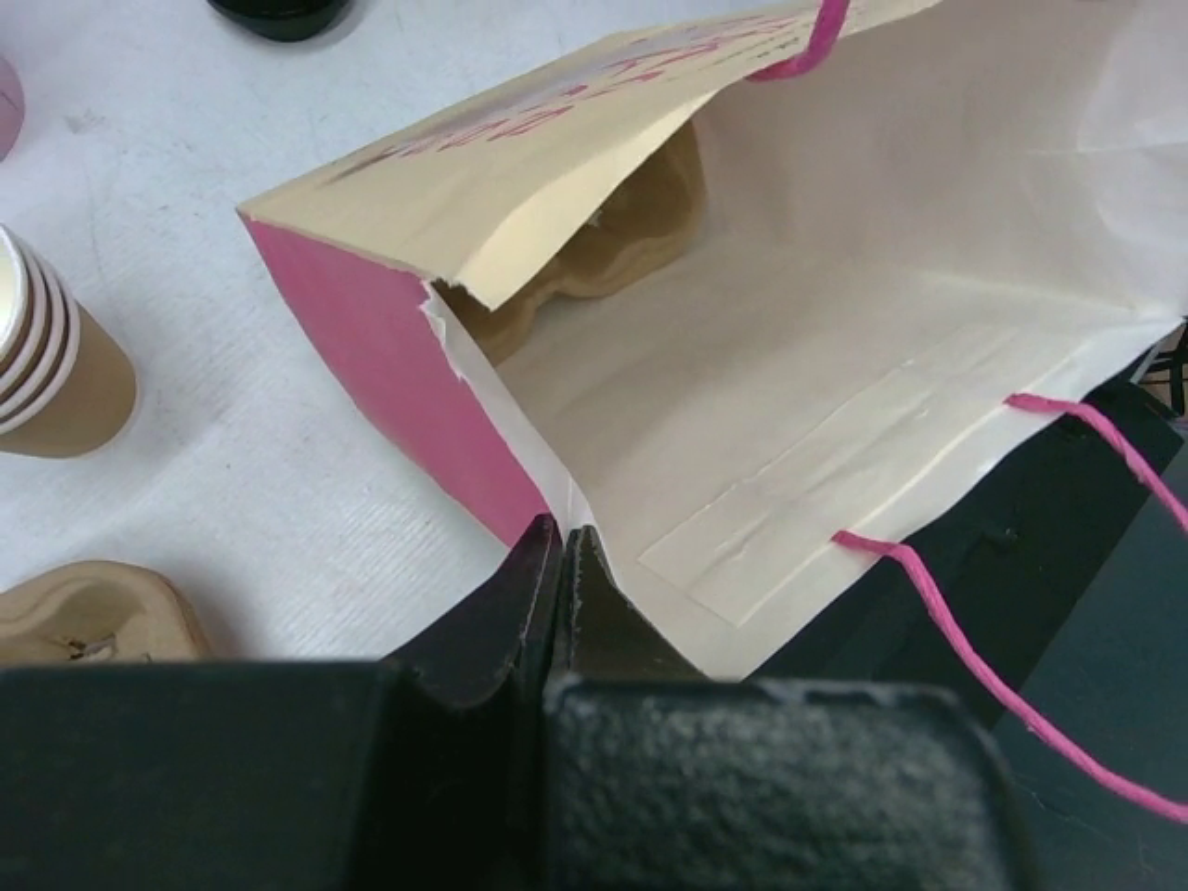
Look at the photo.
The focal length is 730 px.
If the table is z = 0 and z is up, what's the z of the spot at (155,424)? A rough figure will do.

0 mm

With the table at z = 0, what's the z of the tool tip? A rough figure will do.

238 mm

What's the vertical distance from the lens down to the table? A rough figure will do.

387 mm

